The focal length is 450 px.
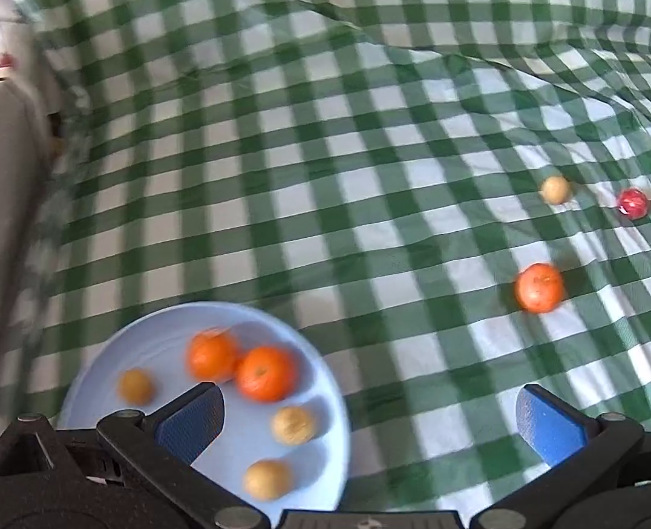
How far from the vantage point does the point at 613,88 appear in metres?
0.448

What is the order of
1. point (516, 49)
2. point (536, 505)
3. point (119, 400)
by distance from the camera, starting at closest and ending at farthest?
1. point (536, 505)
2. point (119, 400)
3. point (516, 49)

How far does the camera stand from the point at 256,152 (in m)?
0.428

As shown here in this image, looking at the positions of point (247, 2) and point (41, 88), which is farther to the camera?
point (247, 2)

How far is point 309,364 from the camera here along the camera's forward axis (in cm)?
28.1

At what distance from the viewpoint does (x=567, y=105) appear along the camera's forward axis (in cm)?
42.3

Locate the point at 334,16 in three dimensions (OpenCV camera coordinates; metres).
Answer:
(0.004, -0.269, 0.436)

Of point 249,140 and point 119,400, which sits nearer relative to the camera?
point 119,400

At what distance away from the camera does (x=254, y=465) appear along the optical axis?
9.58 inches

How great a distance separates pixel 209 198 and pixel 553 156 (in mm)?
336

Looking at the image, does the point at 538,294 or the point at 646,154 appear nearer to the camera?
the point at 538,294

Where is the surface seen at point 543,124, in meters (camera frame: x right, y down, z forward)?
(0.231, -0.153, 0.427)

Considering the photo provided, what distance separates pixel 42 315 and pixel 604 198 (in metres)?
0.524

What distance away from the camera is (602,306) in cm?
30.7

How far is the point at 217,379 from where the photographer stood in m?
0.278

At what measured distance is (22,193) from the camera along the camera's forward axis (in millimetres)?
353

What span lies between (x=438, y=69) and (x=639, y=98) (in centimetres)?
26.9

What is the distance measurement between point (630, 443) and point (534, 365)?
0.235 metres

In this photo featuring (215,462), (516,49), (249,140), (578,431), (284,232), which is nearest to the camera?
(578,431)

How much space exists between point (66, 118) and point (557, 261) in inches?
20.31

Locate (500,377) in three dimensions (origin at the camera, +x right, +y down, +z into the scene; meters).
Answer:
(0.119, 0.077, 0.284)

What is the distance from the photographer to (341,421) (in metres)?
0.255

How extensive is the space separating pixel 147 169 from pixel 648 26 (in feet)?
2.355
